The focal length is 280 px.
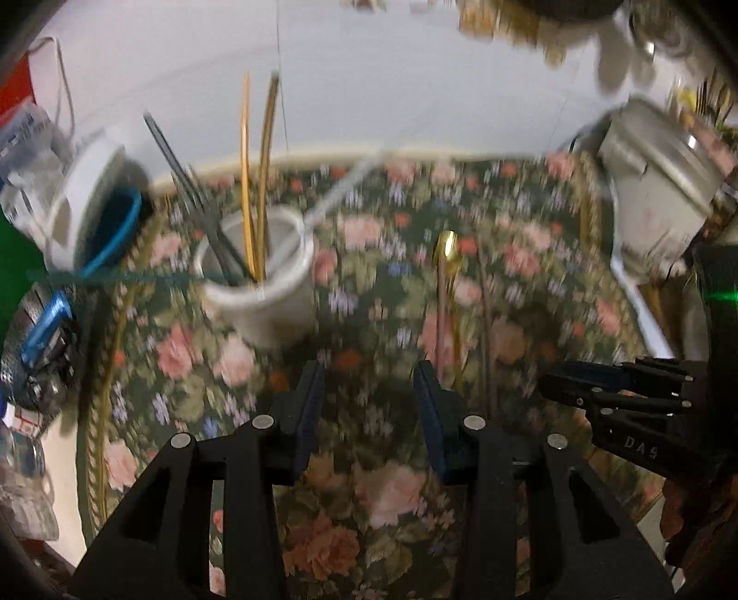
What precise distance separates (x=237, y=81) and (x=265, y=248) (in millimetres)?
244

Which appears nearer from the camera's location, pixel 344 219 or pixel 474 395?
pixel 474 395

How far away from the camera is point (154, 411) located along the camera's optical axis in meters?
0.197

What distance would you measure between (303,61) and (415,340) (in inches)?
13.66

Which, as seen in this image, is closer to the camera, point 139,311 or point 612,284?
point 139,311

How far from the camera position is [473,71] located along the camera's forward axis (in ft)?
0.904

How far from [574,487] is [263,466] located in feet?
0.279

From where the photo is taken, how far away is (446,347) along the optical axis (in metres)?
0.259

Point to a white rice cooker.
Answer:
(664,184)

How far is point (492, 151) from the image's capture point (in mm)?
390

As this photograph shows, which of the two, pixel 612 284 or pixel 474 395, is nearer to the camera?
pixel 474 395

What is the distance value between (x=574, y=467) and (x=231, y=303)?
0.190 m

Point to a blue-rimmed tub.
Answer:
(99, 207)

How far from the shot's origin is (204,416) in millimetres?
205

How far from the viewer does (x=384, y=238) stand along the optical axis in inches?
12.94

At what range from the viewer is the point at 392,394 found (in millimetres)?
232

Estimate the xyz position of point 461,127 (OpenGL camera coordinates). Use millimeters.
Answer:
(138, 255, -355)

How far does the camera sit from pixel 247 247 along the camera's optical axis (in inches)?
8.37

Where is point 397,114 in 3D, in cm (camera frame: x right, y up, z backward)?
(3.9, 25.3, -33.1)

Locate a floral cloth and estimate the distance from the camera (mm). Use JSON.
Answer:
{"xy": [382, 489], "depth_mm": 187}
